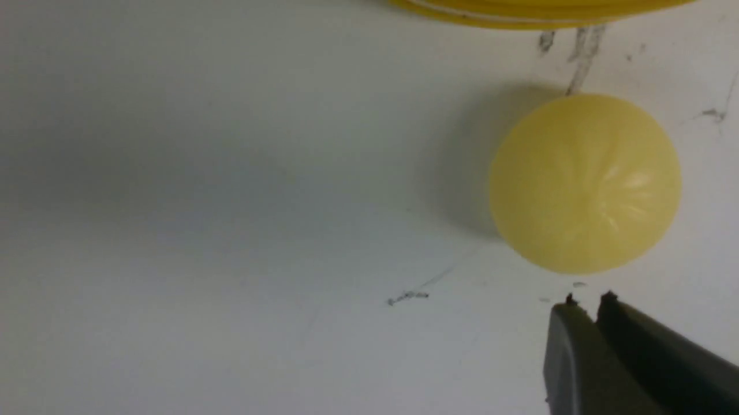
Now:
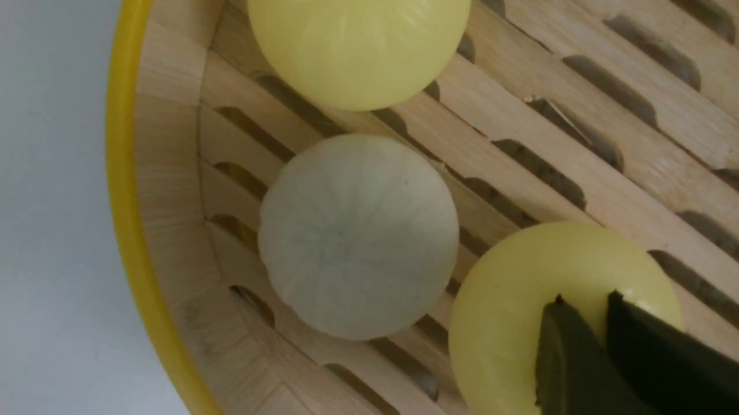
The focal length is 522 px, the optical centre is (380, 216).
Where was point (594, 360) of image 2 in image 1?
on the gripper
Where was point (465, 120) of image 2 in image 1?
out of view
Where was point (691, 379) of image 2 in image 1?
on the gripper
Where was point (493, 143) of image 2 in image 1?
out of view
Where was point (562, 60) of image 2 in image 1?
out of view
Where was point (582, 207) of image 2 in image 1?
out of view
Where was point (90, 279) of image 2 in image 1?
out of view
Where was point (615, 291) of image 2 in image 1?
moved
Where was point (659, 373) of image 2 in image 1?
on the gripper
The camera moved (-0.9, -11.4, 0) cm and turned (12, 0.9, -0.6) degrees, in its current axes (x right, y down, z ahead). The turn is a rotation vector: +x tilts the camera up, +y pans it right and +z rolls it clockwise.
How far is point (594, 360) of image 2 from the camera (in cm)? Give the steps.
Match in image 1: it moves with the camera, so can't triangulate
Estimated depth ≈ 8.6 cm
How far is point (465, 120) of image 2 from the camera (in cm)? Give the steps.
Match in image 1: out of view, so can't triangulate
Estimated depth ≈ 15.3 cm
